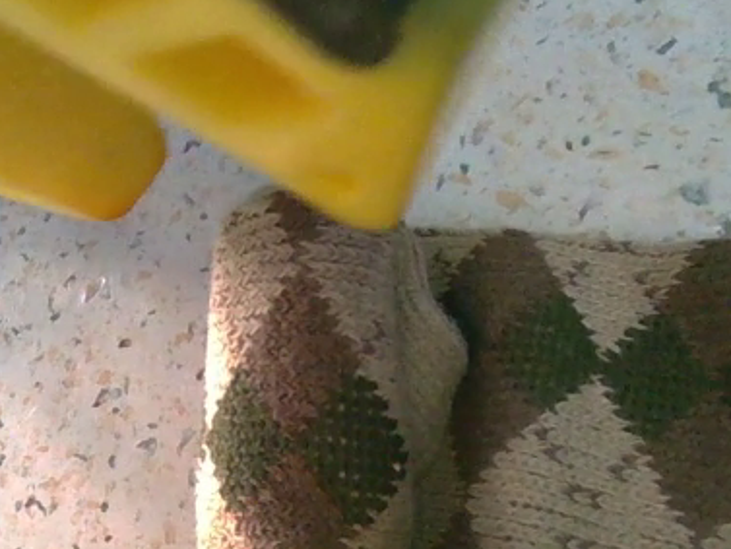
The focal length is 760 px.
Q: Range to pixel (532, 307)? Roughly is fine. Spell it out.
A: Ten centimetres
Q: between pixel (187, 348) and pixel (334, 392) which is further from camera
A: Pixel (187, 348)
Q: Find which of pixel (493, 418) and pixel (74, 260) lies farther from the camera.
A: Pixel (74, 260)
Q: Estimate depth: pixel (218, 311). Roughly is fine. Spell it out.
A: Nine centimetres
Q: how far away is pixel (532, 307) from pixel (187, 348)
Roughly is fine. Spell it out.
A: Six centimetres
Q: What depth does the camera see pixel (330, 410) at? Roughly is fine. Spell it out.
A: Eight centimetres
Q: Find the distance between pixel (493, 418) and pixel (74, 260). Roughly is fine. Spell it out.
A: Ten centimetres
